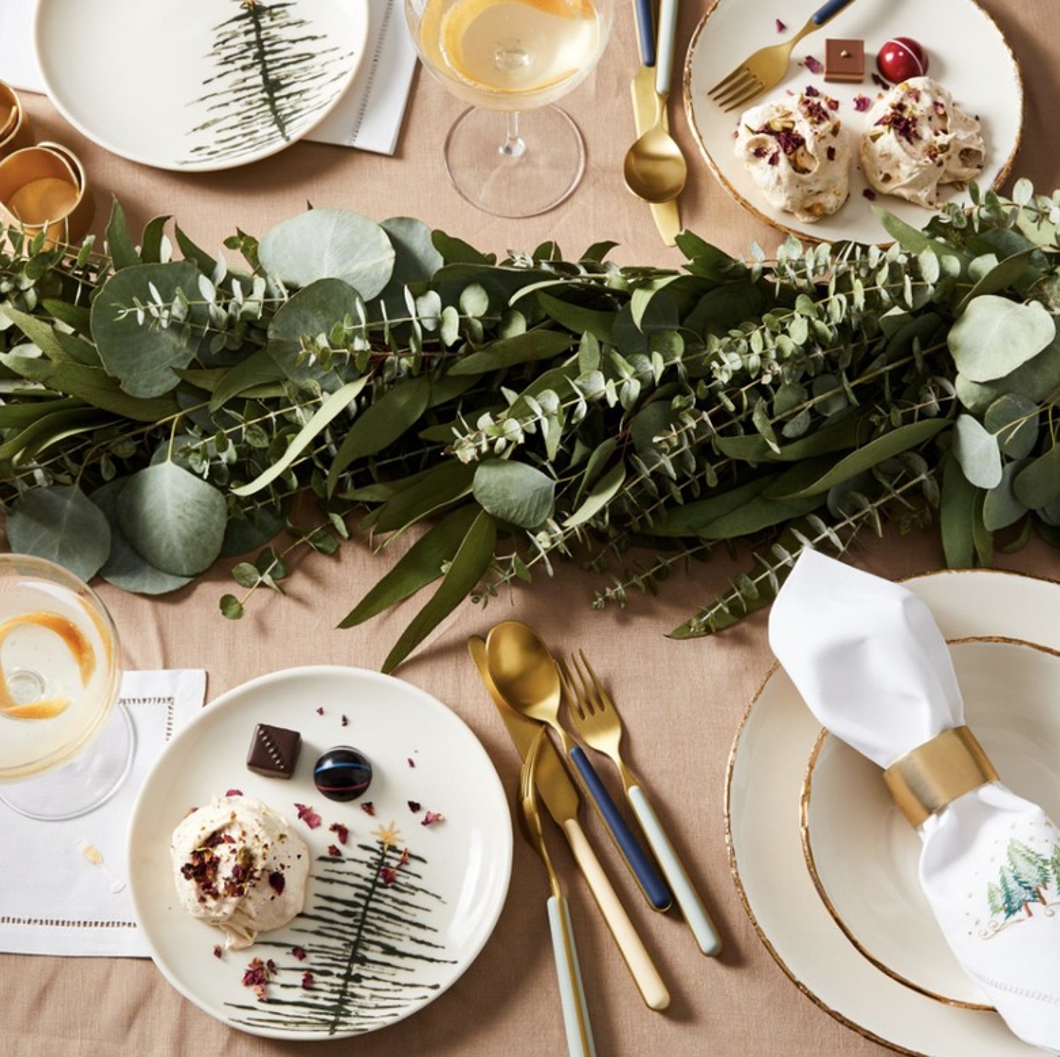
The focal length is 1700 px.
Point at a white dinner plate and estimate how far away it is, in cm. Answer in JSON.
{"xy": [347, 882], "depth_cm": 94.9}
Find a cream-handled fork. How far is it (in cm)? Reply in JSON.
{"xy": [608, 743], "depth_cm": 97.3}
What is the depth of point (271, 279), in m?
0.958
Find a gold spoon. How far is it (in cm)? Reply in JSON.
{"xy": [541, 705], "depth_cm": 97.6}
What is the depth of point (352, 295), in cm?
94.0
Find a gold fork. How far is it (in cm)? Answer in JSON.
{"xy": [555, 915], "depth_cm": 93.9}
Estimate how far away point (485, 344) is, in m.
0.949
